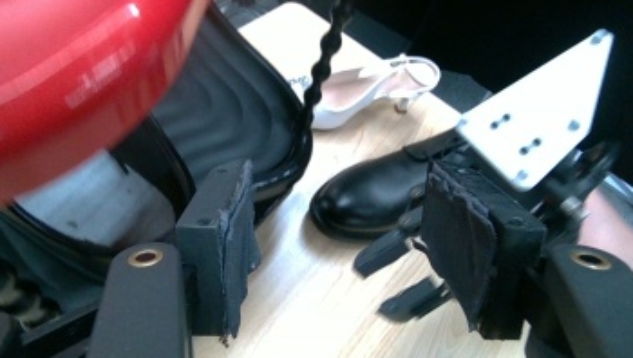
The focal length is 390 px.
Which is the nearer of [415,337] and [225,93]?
[225,93]

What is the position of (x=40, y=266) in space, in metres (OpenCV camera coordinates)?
(-0.179, 0.057, 0.245)

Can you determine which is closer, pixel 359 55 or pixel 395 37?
pixel 359 55

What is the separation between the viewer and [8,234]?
0.241 metres

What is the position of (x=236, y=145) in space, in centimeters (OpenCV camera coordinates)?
(-7.3, -3.0, 35.1)

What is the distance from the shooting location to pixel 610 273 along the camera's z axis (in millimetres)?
67

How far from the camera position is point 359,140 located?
530 mm

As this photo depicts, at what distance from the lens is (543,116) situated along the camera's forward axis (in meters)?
0.198

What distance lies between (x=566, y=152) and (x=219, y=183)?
173mm

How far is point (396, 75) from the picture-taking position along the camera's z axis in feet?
1.687

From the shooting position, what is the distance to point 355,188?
0.420 metres

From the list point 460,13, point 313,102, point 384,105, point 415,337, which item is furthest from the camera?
point 460,13

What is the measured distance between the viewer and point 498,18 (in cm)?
132.9

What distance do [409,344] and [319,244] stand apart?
0.443 ft

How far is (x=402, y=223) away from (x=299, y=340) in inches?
7.02

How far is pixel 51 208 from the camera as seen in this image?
22.0 centimetres

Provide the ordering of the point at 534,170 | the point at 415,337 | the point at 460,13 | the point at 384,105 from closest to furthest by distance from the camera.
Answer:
the point at 534,170
the point at 415,337
the point at 384,105
the point at 460,13

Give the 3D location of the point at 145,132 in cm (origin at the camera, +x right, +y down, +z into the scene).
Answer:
(-9.9, -2.7, 22.2)

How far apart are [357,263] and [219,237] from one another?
200mm

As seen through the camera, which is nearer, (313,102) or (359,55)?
(313,102)

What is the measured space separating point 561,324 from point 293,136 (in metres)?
0.320

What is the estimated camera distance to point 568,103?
0.641 ft

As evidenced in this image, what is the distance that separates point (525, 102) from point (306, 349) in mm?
283
